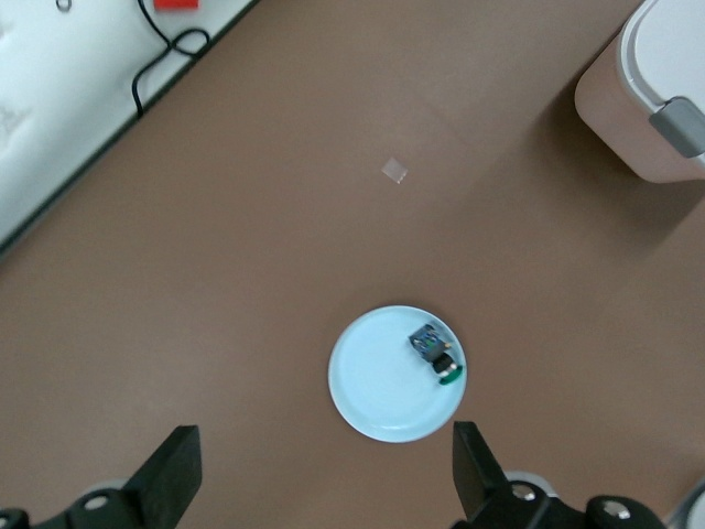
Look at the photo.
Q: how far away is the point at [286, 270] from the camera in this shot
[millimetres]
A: 568
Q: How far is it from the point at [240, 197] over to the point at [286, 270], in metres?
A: 0.113
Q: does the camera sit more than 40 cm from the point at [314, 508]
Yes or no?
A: Yes.
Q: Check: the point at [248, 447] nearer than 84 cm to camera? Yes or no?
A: Yes.
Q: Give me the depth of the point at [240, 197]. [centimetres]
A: 56.1
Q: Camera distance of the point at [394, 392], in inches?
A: 23.0
